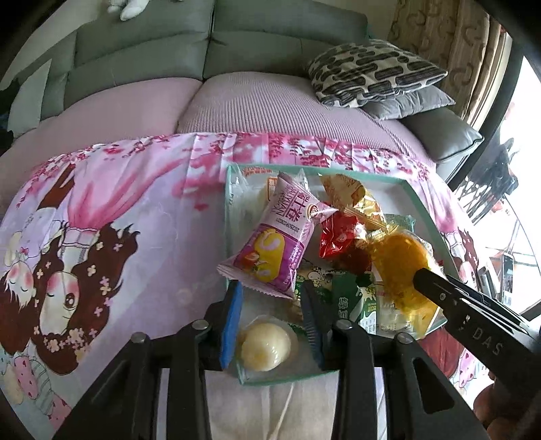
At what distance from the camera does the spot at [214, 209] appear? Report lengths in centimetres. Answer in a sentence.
The spot at [214, 209] has a depth from the camera of 23.5 cm.
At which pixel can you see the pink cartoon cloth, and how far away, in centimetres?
[128, 210], 21.7 cm
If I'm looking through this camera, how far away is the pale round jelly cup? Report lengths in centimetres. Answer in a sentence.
The distance from the camera to the pale round jelly cup is 12.3 cm.
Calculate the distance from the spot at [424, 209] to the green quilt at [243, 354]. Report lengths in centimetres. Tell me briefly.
I don't see a green quilt.
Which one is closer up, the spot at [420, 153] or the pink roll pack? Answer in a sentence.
In the depth comparison of the spot at [420, 153] and the pink roll pack, the closer one is the pink roll pack.
